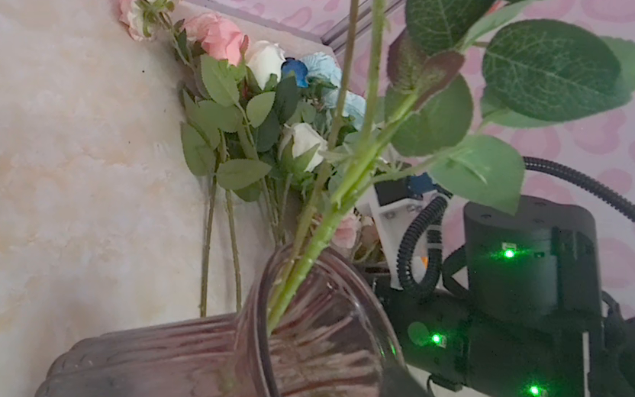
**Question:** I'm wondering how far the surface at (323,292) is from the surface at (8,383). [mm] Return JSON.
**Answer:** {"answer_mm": 215}

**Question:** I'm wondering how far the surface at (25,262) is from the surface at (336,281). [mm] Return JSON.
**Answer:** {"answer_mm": 231}

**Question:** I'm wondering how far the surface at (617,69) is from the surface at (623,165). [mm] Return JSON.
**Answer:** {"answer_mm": 666}

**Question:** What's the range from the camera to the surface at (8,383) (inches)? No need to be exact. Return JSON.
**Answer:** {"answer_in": 12}

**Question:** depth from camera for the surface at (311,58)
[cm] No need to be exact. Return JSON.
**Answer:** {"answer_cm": 68}

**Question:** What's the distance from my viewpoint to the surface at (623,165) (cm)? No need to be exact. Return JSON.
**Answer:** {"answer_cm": 78}

